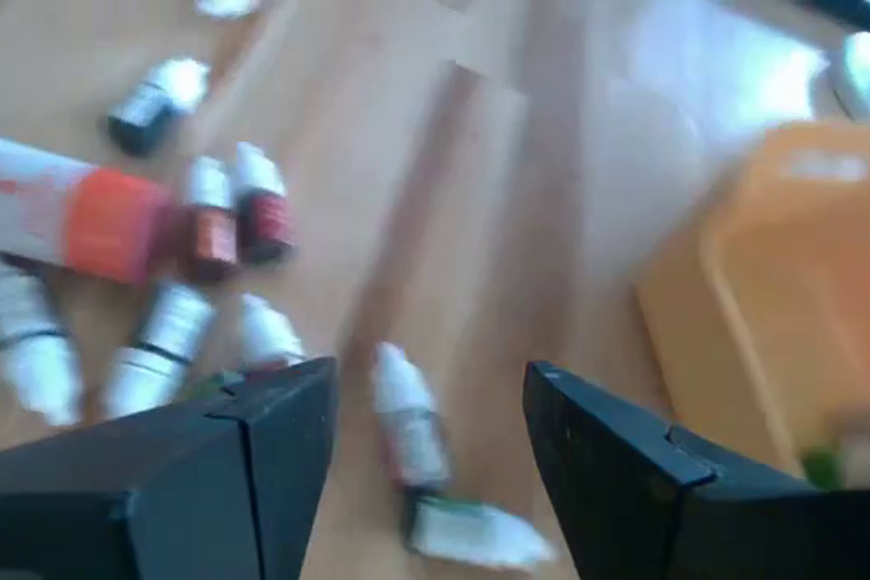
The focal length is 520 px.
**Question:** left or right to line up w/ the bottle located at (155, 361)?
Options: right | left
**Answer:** left

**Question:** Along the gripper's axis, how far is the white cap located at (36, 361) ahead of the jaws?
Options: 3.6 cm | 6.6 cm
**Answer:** 3.6 cm

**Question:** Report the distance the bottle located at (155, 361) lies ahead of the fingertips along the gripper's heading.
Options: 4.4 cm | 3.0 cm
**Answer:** 4.4 cm

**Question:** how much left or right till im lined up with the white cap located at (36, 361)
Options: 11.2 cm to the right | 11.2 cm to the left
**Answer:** 11.2 cm to the left

